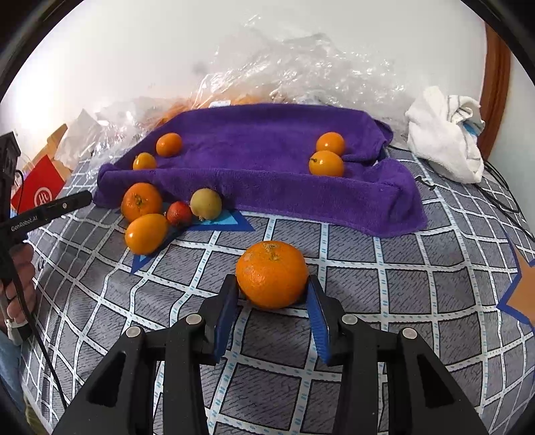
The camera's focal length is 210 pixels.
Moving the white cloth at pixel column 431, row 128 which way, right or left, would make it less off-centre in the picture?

left

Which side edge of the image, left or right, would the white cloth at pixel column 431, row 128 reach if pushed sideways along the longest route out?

left

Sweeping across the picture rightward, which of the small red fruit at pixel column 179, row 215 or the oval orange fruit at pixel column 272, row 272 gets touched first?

the small red fruit

